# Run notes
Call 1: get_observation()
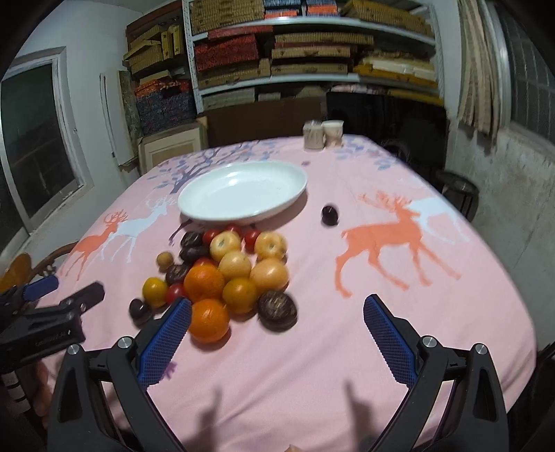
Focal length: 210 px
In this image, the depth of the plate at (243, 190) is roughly 17 inches.
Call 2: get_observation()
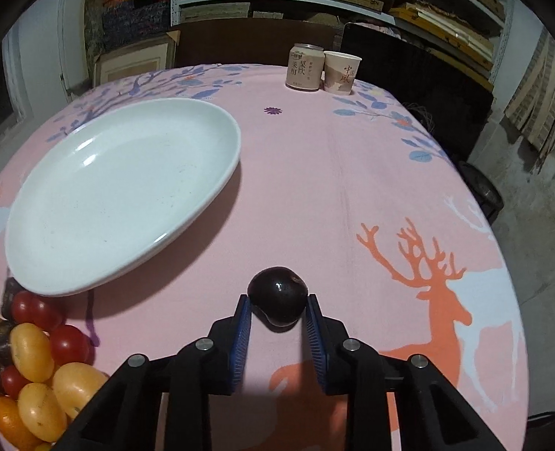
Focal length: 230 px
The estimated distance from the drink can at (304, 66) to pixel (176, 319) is 16 inches.
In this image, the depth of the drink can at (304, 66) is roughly 13 inches.
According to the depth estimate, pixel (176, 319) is 5 inches from the camera.
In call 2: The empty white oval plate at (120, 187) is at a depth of 7 inches.
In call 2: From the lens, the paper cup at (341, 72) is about 13 inches away.
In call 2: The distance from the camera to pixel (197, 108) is 9 inches.
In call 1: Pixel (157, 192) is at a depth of 20 inches.
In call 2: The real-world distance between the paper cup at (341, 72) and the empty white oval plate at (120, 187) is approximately 16 inches.
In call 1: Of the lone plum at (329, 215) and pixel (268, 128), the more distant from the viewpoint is pixel (268, 128).
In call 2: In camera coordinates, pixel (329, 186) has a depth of 8 inches.
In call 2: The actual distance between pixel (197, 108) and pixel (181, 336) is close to 9 inches.
